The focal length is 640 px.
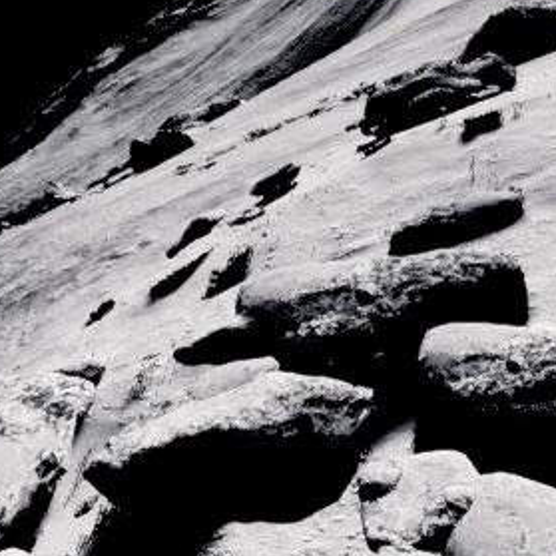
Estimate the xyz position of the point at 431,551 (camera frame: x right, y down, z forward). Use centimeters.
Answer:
(51, 91, 218)

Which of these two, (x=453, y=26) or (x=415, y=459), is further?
(x=453, y=26)

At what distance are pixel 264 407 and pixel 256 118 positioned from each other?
4635 cm

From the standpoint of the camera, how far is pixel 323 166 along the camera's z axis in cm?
1299

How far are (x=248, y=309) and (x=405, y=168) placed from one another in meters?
4.34

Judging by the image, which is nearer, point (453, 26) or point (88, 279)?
point (88, 279)

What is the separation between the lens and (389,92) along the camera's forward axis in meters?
11.8

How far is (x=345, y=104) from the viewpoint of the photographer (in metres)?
33.6

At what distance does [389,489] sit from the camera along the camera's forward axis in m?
2.45

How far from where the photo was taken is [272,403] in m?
2.94

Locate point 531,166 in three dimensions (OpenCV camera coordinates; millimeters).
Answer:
(2509, -1128, 6393)

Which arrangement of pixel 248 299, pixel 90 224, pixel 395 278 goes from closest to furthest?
pixel 395 278
pixel 248 299
pixel 90 224

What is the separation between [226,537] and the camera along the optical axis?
3167 mm

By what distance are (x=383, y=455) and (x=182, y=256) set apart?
374 inches

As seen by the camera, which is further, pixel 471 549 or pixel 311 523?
pixel 311 523

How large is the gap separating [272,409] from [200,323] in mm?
3384

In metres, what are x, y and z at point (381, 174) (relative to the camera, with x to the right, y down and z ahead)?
(1.37, -1.40, 8.51)

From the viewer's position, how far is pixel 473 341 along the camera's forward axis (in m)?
3.31

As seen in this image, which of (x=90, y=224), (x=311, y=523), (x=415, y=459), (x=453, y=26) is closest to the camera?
(x=415, y=459)

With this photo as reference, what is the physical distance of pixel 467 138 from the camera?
8.04 meters

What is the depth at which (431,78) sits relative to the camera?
11.8 m

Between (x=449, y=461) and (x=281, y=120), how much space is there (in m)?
37.6

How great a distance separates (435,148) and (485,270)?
459 cm
